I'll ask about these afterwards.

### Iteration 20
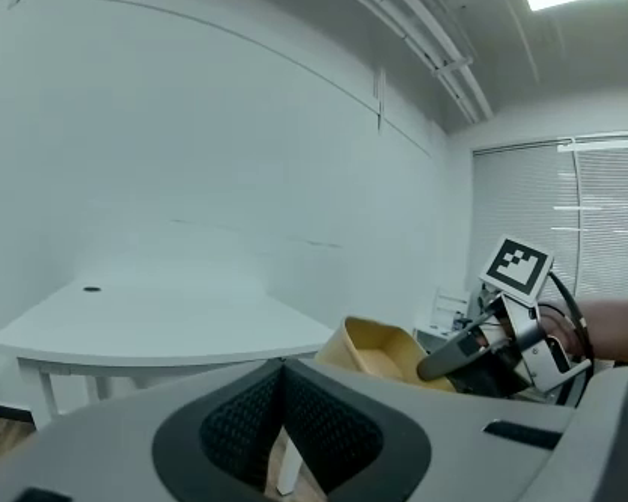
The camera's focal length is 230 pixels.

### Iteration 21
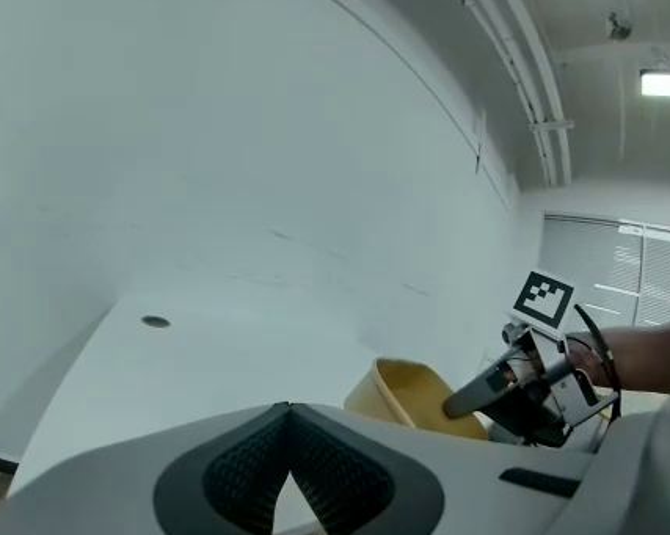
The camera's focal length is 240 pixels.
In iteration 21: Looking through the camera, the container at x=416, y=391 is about 27.3cm away.
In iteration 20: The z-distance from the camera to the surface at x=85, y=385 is 60.4cm.
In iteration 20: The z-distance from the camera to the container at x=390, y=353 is 27.5cm.
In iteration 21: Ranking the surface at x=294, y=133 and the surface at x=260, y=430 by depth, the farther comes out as the surface at x=294, y=133.
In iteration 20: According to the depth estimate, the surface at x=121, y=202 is 75.6cm from the camera.
